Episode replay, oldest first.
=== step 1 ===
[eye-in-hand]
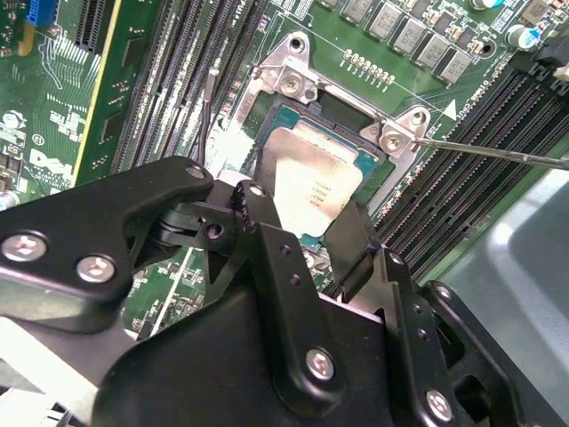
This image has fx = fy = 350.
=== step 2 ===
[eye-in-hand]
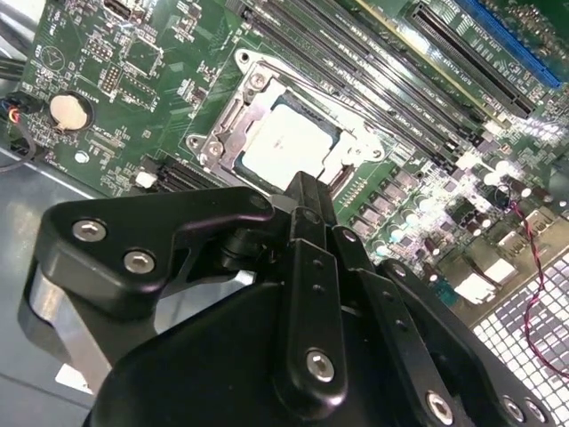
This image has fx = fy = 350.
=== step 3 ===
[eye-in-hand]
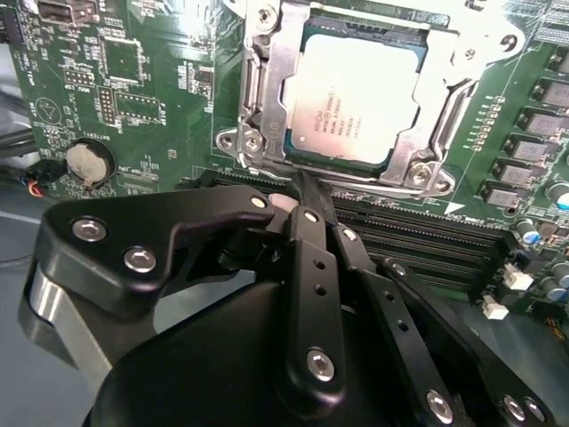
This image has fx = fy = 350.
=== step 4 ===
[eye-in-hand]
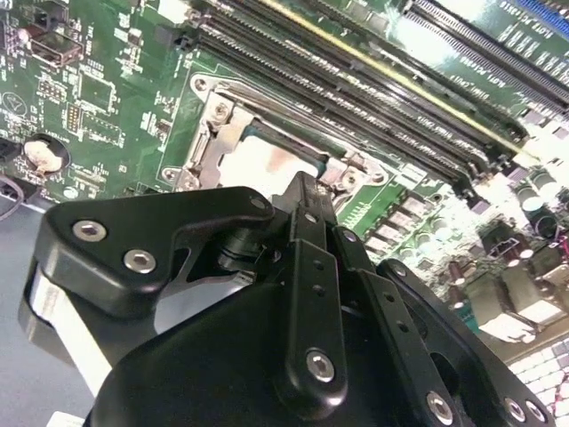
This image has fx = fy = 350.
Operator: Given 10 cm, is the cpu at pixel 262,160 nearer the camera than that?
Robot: no
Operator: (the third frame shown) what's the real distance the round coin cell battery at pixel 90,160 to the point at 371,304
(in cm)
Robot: Around 14.3 cm.
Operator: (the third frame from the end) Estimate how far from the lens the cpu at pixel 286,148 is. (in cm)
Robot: The cpu at pixel 286,148 sits about 20.5 cm away.
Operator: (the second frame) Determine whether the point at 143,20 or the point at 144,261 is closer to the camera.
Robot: It's the point at 144,261.
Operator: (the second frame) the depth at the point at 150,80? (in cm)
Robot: Its depth is about 19.4 cm.
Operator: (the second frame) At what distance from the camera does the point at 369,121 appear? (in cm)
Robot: Approximately 20.4 cm.
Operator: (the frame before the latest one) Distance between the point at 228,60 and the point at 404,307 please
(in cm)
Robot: Just about 10.8 cm.
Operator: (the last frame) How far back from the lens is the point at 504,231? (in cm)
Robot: Approximately 17.8 cm.
